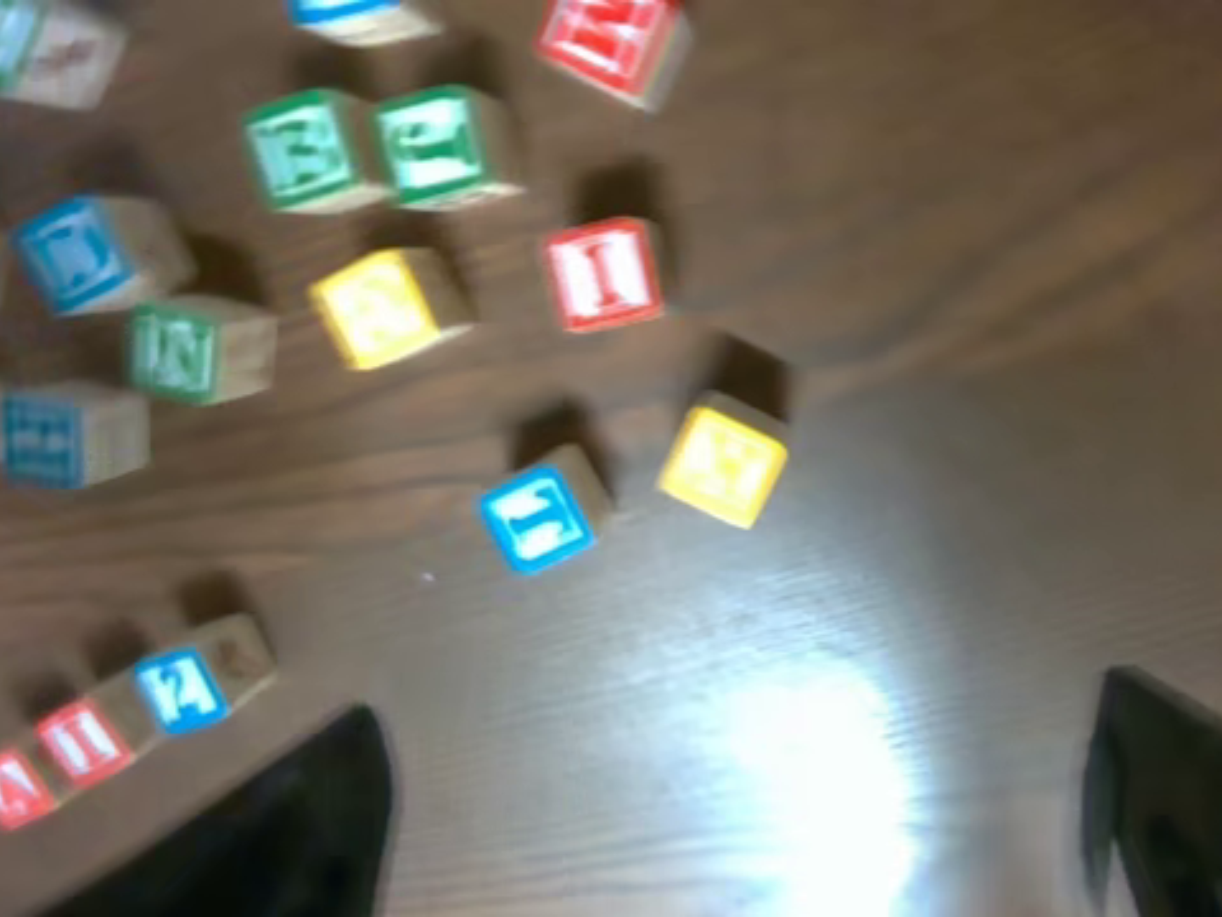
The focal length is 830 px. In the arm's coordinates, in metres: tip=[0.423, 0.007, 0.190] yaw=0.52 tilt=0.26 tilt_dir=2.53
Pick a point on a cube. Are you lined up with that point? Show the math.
Cube: at (729, 457)
Where the gripper would land: (782, 462)
Gap right in the picture ≈ -0.016 m
Gap up in the picture ≈ 0.001 m
Picture right, in the arm's axes = (cos(yaw), sin(yaw)) = (cos(0.52), sin(0.52)) = (0.868, 0.497)
Picture up, in the arm's axes = (-sin(yaw), cos(yaw)) = (-0.497, 0.868)
Move = gap right × picture right + gap up × picture up = -0.016 × (0.868, 0.497) + 0.001 × (-0.497, 0.868) = (-0.014, -0.007) m
New position = tip + move = (0.423, 0.007) + (-0.014, -0.007) = (0.409, 0.000) m
Distance to move = √((-0.014)² + (-0.007)²) = 0.016 m
Lined up (within 0.02 m)? 0.016 < 0.02, so yes
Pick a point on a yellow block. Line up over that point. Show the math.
Yellow block: at (365, 296)
Where the gripper would land: (782, 462)
Gap right in the picture ≈ -0.133 m
Gap up in the picture ≈ 0.051 m
Picture right, in the arm's axes = (cos(yaw), sin(yaw)) = (cos(0.52), sin(0.52)) = (0.868, 0.497)
Picture up, in the arm's axes = (-sin(yaw), cos(yaw)) = (-0.497, 0.868)
Move = gap right × picture right + gap up × picture up = -0.133 × (0.868, 0.497) + 0.051 × (-0.497, 0.868) = (-0.141, -0.022) m
New position = tip + move = (0.423, 0.007) + (-0.141, -0.022) = (0.282, -0.015) m
Distance to move = √((-0.141)² + (-0.022)²) = 0.143 m
Lined up already (within 0.02 m)? 0.143 ≥ 0.02, so no
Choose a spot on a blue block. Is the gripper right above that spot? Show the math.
Blue block: at (530, 510)
Where the gripper would land: (782, 462)
Gap right in the picture ≈ -0.083 m
Gap up in the picture ≈ -0.018 m
Picture right, in the arm's axes = (cos(yaw), sin(yaw)) = (cos(0.52), sin(0.52)) = (0.868, 0.497)
Picture up, in the arm's axes = (-sin(yaw), cos(yaw)) = (-0.497, 0.868)
Move = gap right × picture right + gap up × picture up = -0.083 × (0.868, 0.497) + (-0.018) × (-0.497, 0.868) = (-0.063, -0.057) m
New position = tip + move = (0.423, 0.007) + (-0.063, -0.057) = (0.360, -0.050) m
Distance to move = √((-0.063)² + (-0.057)²) = 0.085 m
Lined up (within 0.02 m)? 0.085 ≥ 0.02, so no
